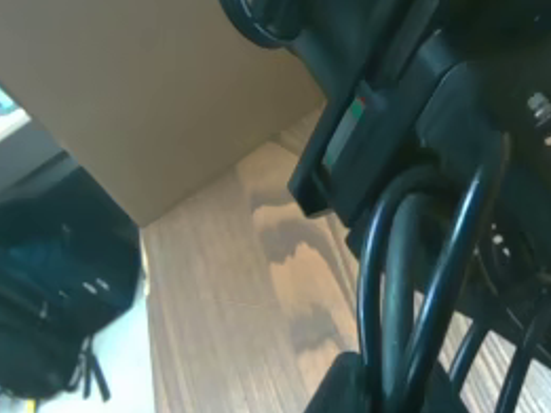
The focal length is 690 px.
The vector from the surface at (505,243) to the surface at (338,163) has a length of 51 millimetres.
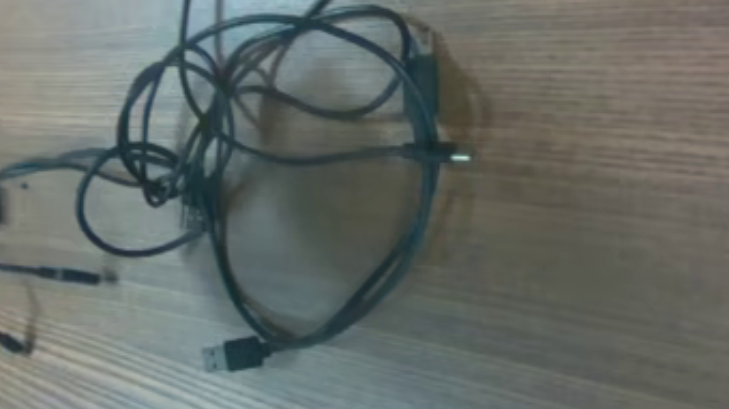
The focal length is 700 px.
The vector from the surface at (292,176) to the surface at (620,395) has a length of 168 millimetres.
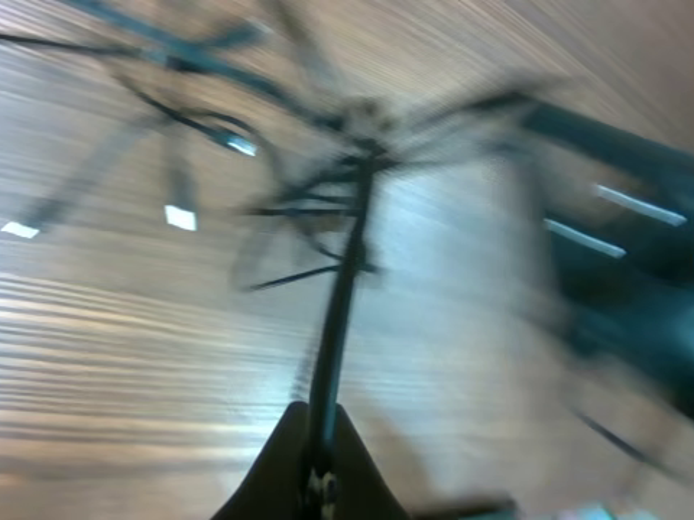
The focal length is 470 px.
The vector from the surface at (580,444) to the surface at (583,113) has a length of 495 millimetres.
